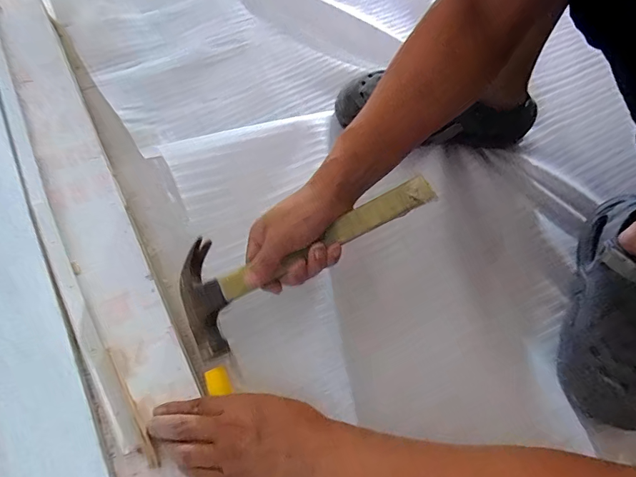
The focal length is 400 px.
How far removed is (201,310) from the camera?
0.428m

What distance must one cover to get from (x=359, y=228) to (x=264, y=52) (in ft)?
1.442

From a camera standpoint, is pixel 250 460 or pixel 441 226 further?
pixel 441 226

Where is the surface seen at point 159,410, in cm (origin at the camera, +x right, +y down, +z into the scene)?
(-15.6, 16.9, 39.3)

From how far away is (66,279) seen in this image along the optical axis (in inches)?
17.57

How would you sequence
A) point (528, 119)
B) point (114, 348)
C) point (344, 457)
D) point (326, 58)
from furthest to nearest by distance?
point (326, 58)
point (528, 119)
point (114, 348)
point (344, 457)

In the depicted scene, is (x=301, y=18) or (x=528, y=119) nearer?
(x=528, y=119)

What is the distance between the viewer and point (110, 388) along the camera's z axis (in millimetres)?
401

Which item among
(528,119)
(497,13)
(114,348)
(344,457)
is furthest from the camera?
(528,119)

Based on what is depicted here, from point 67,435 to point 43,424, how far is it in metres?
0.037

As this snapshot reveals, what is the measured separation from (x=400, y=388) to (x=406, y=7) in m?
0.699

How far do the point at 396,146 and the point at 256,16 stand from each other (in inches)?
18.82

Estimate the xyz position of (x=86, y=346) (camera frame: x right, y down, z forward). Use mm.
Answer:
(-239, 112, 413)

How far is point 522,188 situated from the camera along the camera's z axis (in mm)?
587

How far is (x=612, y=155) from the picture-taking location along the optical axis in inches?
24.81

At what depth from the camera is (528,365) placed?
46.4 cm

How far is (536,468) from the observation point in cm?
25.8

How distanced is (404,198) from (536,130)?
366 millimetres

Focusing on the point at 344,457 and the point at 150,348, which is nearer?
the point at 344,457

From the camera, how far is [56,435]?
327mm

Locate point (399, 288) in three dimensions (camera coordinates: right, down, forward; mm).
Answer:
(106, 65, 522)

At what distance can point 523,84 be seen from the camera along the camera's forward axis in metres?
0.554

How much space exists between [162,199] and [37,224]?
5.94 inches
